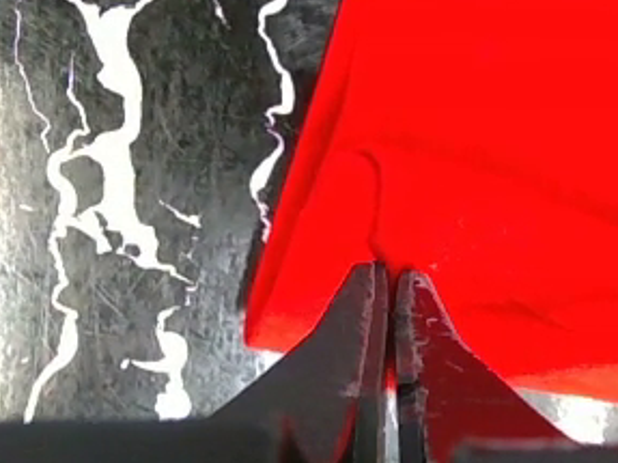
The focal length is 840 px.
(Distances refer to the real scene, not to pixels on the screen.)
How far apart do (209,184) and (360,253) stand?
0.042 m

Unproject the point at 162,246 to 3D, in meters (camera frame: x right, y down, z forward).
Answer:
(-0.035, 0.003, 0.211)

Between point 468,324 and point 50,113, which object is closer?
point 50,113

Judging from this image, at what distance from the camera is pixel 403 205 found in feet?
0.695

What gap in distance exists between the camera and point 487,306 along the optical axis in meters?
0.221

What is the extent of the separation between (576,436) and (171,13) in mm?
163

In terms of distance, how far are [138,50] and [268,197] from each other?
0.151ft

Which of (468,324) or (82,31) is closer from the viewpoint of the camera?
(82,31)

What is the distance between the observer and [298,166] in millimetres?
209

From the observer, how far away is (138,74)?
198mm

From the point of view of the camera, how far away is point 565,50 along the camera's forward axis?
0.671ft

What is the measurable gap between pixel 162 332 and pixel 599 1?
0.138 meters

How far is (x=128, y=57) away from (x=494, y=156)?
92 millimetres

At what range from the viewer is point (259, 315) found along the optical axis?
0.219 meters

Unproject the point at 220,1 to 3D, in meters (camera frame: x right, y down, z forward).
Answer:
(-0.020, -0.053, 0.194)

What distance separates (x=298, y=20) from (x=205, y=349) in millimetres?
86

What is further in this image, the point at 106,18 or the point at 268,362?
the point at 268,362

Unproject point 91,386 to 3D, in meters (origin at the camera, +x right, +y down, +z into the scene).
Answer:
(-0.054, 0.039, 0.220)

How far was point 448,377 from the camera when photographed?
9.3 cm

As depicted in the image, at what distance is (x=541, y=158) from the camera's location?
8.28 inches

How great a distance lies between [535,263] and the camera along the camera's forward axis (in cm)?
21.9
